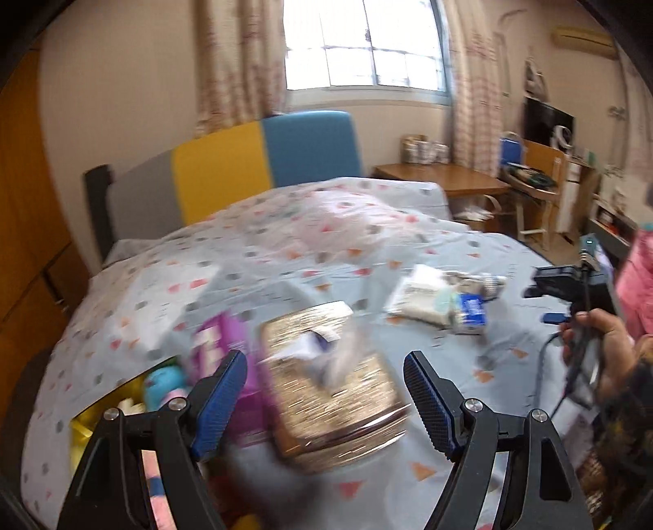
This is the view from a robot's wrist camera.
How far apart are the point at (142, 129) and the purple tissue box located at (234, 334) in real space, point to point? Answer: Around 1259 mm
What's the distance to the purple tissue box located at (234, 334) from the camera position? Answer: Around 235 mm
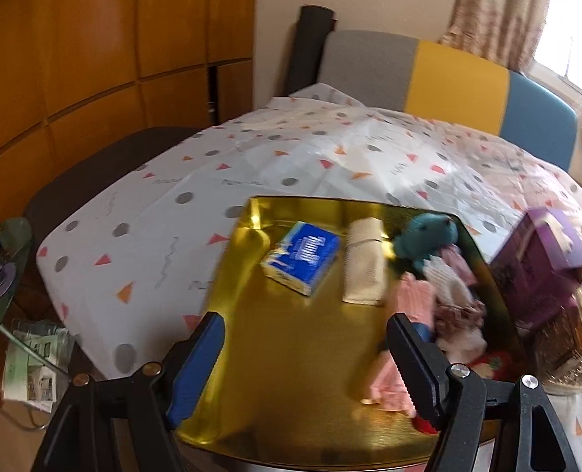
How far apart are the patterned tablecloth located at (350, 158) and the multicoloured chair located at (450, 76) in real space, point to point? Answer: Around 676 mm
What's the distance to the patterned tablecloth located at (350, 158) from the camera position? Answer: Around 499 mm
